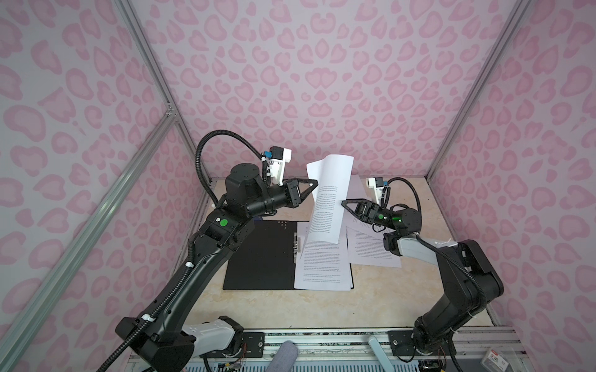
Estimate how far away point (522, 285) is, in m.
0.747
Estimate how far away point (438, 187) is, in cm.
121.0
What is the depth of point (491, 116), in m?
0.857
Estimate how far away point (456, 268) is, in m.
0.484
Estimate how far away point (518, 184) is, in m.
0.758
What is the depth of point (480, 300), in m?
0.467
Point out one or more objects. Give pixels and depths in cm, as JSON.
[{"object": "grey foam roller handle", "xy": [285, 358], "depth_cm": 69.8}]
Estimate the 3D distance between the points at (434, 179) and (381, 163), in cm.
30.3
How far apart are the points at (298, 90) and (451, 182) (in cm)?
81.8
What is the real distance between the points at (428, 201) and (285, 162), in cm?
88.1
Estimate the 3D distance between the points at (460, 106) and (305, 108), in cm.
64.2
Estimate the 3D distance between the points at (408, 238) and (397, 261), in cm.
30.9
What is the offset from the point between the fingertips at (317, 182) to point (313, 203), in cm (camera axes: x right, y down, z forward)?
-1.0, 5.4, 0.4
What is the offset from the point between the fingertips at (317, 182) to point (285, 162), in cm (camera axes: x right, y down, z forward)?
-7.6, -4.3, -5.8
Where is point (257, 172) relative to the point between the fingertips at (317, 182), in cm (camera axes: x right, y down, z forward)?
-12.4, -1.1, -14.1
